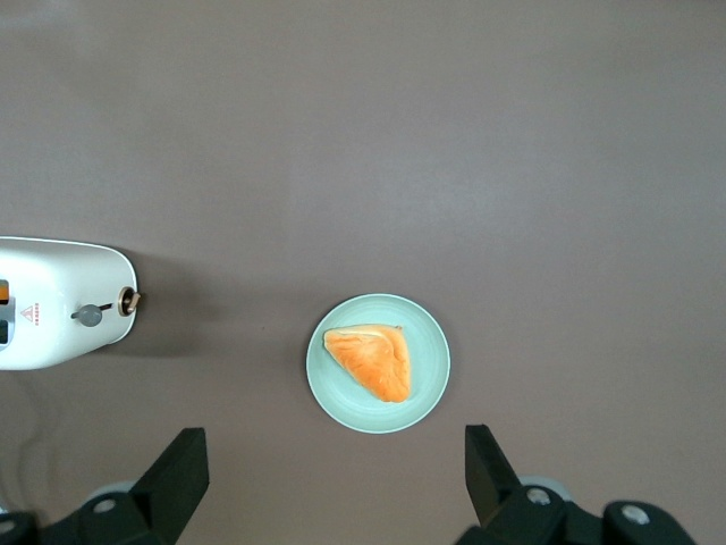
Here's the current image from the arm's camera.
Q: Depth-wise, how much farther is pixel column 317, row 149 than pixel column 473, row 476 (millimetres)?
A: 474 millimetres
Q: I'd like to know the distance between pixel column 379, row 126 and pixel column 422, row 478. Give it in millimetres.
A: 512 millimetres
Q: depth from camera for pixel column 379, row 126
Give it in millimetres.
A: 601 millimetres
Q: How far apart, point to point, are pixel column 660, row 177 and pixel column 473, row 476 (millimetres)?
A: 657 millimetres
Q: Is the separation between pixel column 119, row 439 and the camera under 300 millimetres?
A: nope
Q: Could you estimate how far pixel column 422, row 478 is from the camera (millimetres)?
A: 644 millimetres
